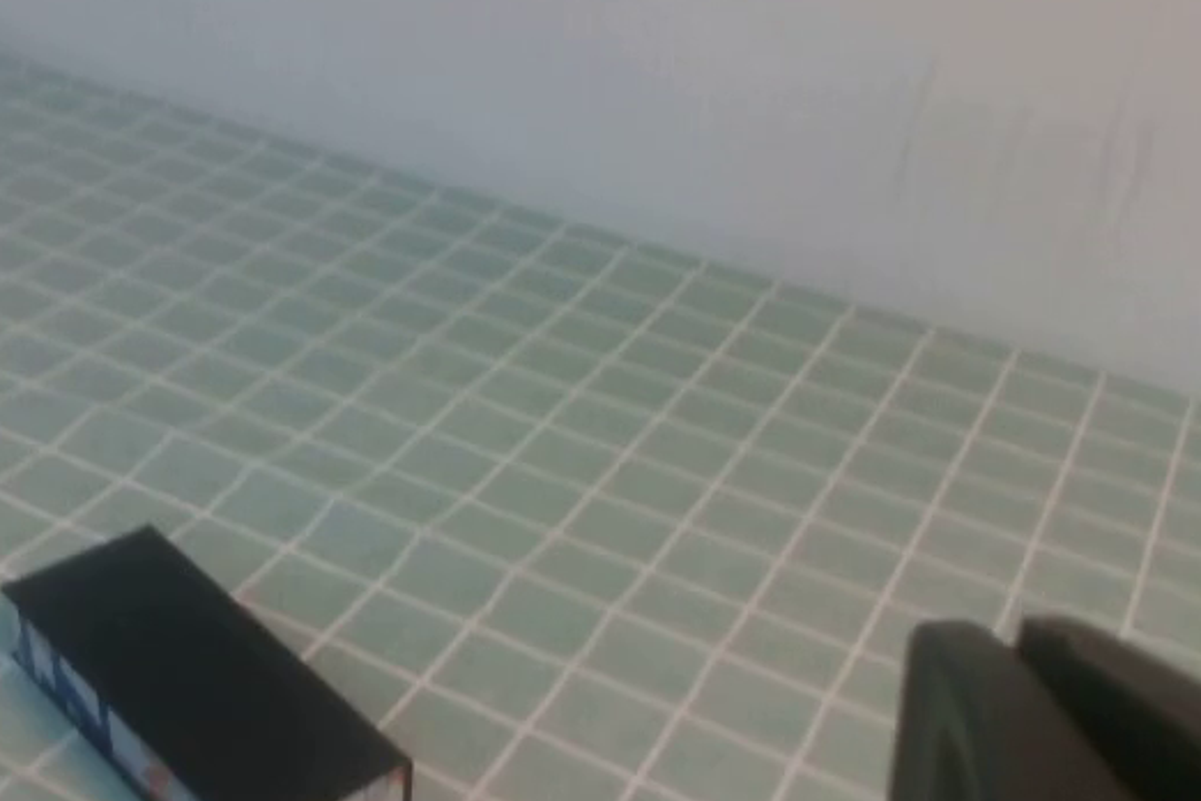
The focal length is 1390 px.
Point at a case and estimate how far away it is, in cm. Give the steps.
Location: (203, 710)
Edges: (125, 777), (278, 641)
Size in pixels = √((278 − 125)² + (777 − 641)²) = 205 px
Actual size ≈ 7.4 cm
Depth = focal length × actual size ÷ size in pixels = 1390 × 7.4 ÷ 205 = 50.2 cm
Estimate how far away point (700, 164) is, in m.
0.86
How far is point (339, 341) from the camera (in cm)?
80.3
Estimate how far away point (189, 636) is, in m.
0.54
